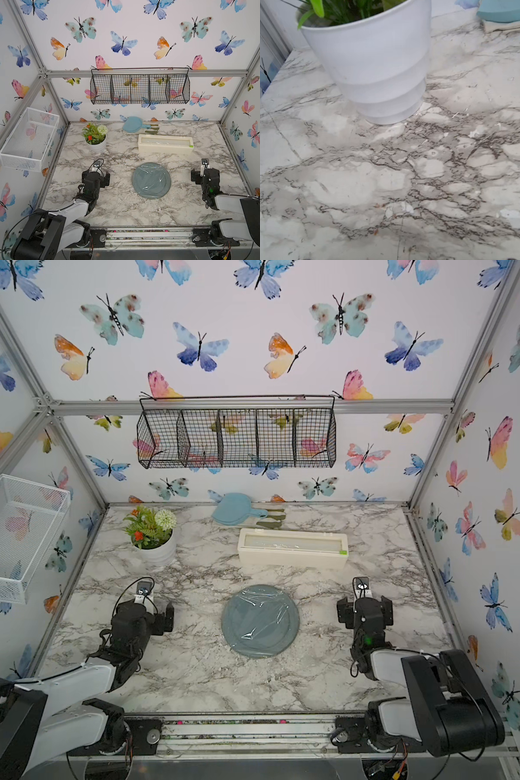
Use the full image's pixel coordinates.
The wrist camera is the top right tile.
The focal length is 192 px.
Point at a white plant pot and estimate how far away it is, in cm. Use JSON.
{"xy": [374, 66], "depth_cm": 16.8}
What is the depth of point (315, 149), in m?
0.24
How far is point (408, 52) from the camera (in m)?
0.17
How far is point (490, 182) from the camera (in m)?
0.18
